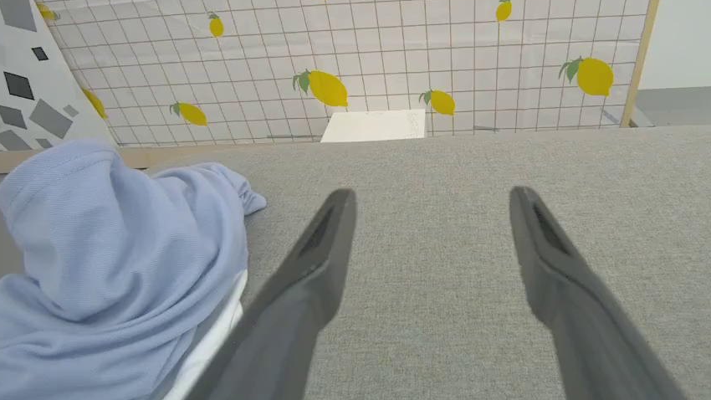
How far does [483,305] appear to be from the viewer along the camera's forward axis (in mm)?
250

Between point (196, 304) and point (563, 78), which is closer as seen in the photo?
point (196, 304)

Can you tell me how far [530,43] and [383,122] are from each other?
35.9cm

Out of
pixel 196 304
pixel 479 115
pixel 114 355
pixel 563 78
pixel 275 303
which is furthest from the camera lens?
pixel 479 115

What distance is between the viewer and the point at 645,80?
3.152ft

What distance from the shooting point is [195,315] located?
0.245 m

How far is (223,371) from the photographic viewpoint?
0.220 ft

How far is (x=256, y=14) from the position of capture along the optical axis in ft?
2.791

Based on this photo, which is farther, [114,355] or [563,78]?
[563,78]

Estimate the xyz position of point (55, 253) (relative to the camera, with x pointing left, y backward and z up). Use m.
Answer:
(0.148, -0.223, -0.026)

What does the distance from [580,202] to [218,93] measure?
0.884 metres

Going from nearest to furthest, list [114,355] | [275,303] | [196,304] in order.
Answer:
[275,303], [114,355], [196,304]

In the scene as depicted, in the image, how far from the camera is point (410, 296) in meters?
0.267

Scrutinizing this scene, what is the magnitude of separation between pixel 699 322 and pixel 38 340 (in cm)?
35.1

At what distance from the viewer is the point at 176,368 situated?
0.241m

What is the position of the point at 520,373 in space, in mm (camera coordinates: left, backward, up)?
(-89, -214, -94)

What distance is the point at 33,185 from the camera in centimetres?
21.8

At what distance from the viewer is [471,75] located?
2.814 feet

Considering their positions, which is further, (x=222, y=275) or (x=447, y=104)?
(x=447, y=104)

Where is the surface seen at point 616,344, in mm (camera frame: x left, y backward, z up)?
(-42, -61, -23)

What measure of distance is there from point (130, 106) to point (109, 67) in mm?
103

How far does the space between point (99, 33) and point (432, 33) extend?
721 millimetres

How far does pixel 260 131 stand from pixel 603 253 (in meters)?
0.909
